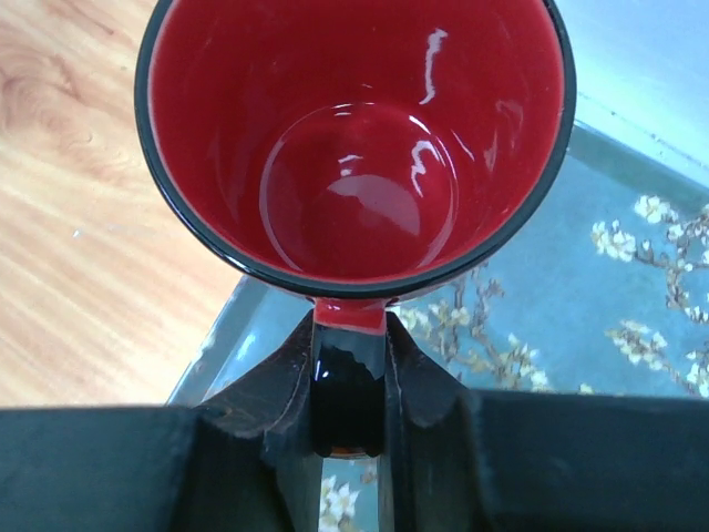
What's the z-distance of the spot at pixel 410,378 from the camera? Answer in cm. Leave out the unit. 9.1
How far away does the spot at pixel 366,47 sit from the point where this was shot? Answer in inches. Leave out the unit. 5.1
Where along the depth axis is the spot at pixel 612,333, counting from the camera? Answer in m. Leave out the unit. 0.248
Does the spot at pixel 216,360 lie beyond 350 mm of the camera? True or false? false
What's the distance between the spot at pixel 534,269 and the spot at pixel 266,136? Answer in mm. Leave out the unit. 173
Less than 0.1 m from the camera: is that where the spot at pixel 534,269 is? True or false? false
